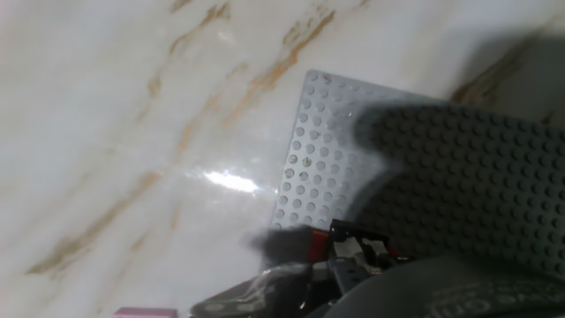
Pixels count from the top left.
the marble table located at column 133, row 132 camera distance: 0.229m
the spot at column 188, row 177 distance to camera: 0.229m
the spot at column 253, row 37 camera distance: 0.226m
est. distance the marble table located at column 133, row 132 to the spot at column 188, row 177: 0.040m
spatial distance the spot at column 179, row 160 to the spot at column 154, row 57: 0.060m
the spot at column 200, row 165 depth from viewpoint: 0.228m
